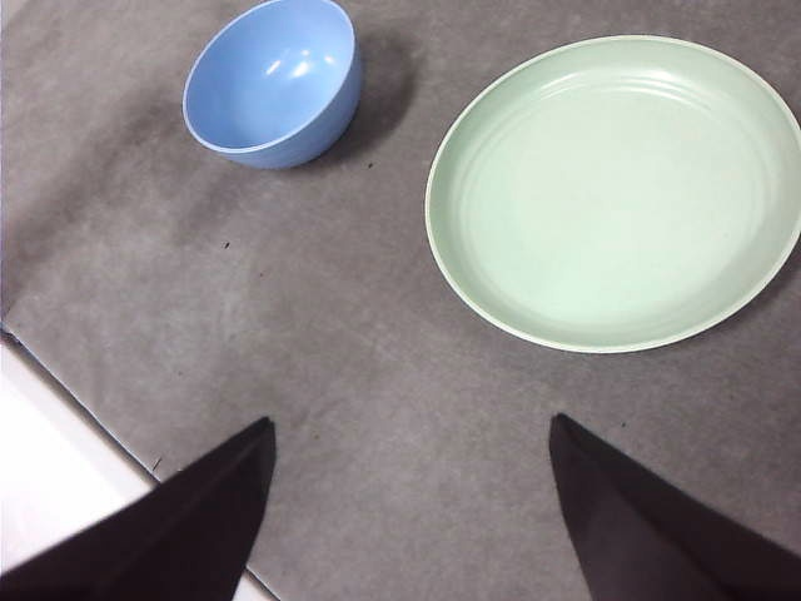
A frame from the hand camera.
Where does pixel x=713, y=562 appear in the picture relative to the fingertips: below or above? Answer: below
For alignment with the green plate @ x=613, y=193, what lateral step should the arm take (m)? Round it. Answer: 0.12 m to the right
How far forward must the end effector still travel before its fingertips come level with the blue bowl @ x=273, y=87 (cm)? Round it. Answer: about 38 cm
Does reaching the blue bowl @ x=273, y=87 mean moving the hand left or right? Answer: left
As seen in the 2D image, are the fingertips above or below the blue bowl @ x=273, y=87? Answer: below
